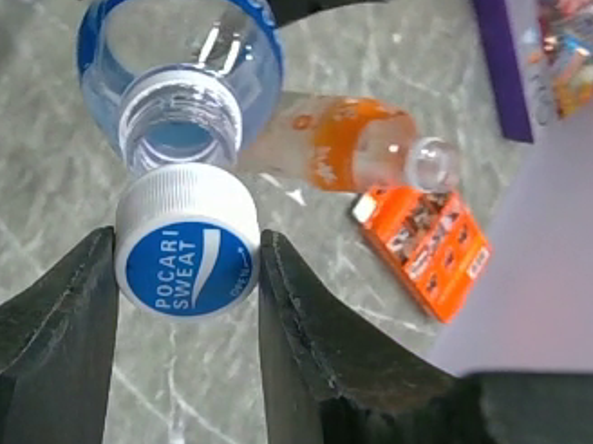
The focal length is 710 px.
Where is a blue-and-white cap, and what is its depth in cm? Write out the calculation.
Location: (185, 219)
Endpoints: (188, 163), (188, 316)
Span in pixels = 316 - 163 = 153 px
Actual span ≈ 3.1 cm
Distance from the camera = focal length × actual span / span in pixels = 710 × 3.1 / 153 = 14.4 cm
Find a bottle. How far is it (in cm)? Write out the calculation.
Location: (340, 145)
Endpoints: (347, 190), (354, 98)
Span in pixels = √((354 - 347)² + (190 - 98)²) = 92 px
Actual span ≈ 5.5 cm
Distance from the camera = focal length × actual span / span in pixels = 710 × 5.5 / 92 = 42.4 cm
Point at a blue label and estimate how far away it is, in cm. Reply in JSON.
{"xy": [188, 268], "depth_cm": 14.0}
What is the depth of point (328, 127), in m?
0.408
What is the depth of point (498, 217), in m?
0.816
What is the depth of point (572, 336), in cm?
71.3
